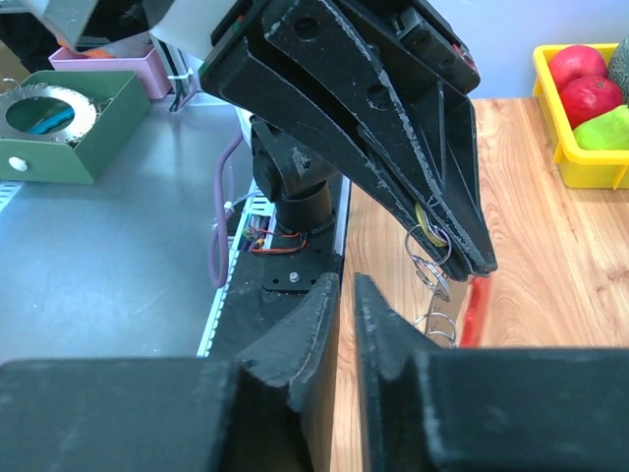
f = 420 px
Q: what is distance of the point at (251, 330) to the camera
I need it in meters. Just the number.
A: 0.417
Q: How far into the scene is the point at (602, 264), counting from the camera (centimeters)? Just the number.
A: 40.9
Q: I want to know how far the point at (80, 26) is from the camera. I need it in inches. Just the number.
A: 4.7
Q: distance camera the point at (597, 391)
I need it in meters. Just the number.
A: 0.030
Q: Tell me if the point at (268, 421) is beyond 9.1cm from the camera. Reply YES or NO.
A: NO.
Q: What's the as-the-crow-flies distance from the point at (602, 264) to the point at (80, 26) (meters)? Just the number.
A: 0.470
